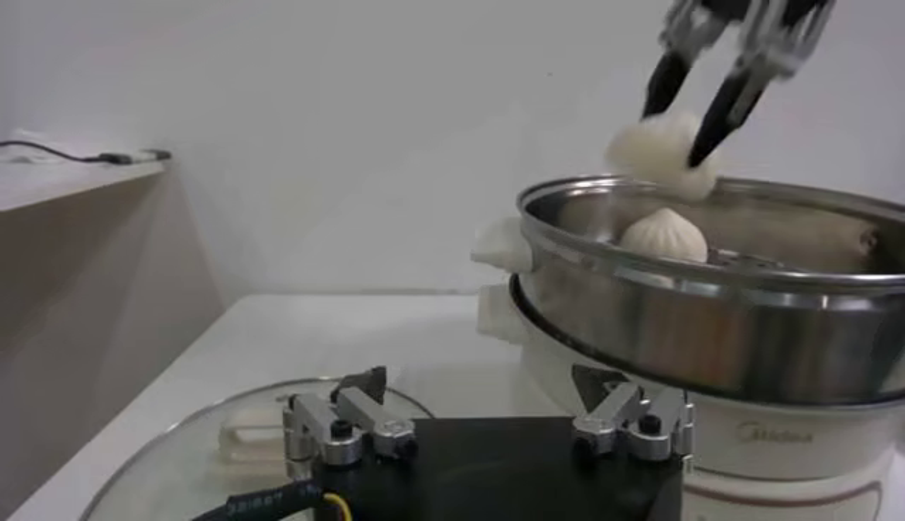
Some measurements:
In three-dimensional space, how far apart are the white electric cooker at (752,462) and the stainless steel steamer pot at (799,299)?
10.3 centimeters

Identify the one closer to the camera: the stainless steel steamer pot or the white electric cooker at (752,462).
the stainless steel steamer pot

